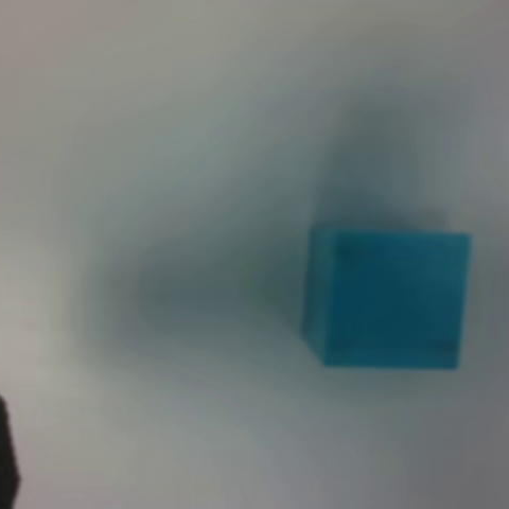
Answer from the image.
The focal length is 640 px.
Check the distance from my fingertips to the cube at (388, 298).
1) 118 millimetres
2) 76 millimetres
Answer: 2
